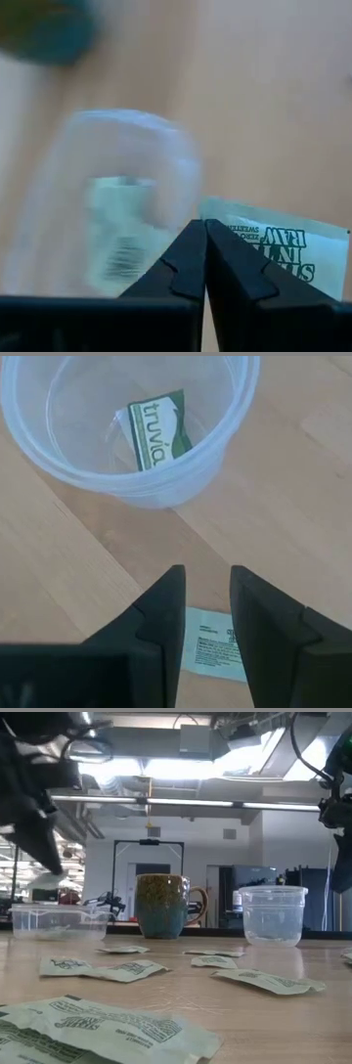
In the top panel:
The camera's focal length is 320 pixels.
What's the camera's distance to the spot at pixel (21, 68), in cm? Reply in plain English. Depth: 28.2 cm.
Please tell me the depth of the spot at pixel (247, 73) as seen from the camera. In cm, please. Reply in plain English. Its depth is about 21.3 cm.
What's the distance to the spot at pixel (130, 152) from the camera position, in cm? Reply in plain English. Depth: 22.9 cm.
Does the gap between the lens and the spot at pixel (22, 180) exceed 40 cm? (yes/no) no
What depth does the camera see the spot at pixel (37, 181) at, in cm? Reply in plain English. Somewhere near 25.2 cm.
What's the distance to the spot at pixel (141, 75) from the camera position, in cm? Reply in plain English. That's 24.0 cm.
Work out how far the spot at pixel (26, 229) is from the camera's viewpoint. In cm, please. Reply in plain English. It's 24.6 cm away.
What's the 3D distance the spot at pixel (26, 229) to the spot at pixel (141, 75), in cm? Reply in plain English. It comes to 15.1 cm.
